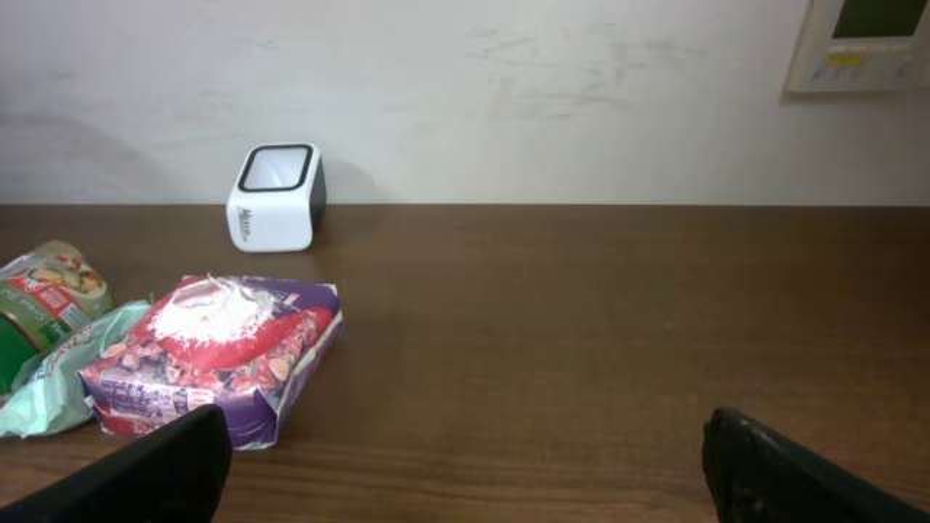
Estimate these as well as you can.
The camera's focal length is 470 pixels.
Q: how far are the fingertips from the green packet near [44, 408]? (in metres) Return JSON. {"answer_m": 0.314}
